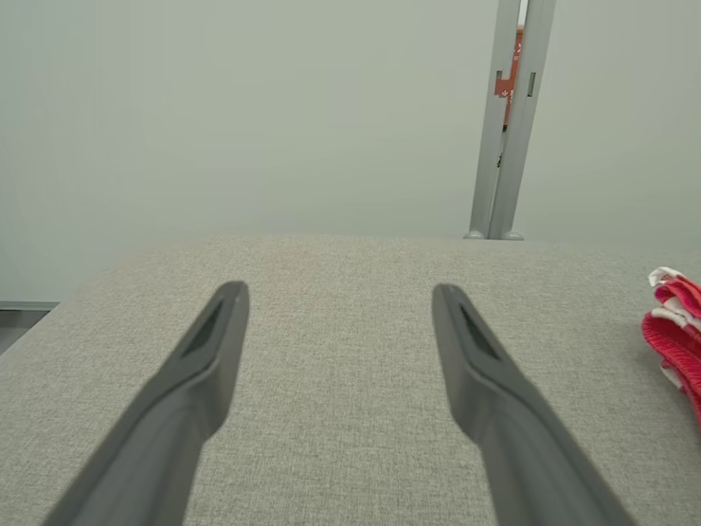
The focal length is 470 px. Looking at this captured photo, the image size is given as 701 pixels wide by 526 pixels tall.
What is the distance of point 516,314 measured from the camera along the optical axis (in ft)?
1.144

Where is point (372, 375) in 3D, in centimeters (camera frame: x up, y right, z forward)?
(-7.1, 1.4, 29.1)

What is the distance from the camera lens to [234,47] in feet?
2.271

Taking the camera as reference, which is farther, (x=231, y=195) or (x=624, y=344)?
(x=231, y=195)

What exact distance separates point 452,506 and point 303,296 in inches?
7.91

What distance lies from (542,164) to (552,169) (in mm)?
20

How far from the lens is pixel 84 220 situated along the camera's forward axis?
81.9 centimetres

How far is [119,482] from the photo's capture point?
5.8 centimetres

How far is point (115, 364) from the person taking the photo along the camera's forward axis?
30.9 cm

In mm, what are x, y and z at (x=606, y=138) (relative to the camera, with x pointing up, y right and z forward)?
(194, 399, 739)

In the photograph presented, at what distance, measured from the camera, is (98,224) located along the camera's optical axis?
2.698 ft

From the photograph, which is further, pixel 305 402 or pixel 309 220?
pixel 309 220

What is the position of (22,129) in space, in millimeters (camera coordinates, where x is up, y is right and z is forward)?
(226, -552, 744)

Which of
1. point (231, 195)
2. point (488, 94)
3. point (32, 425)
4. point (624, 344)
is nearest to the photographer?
point (32, 425)

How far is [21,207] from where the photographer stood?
809mm

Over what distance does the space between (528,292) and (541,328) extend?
5.3 centimetres

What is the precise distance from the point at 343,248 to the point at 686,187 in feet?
2.094

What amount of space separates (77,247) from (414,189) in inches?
24.93

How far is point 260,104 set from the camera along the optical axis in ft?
2.391

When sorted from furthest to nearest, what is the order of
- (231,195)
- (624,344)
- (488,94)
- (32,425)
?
(231,195), (488,94), (624,344), (32,425)

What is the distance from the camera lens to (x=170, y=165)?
773mm

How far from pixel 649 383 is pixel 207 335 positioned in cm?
29.2

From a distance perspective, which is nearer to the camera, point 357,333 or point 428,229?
point 357,333
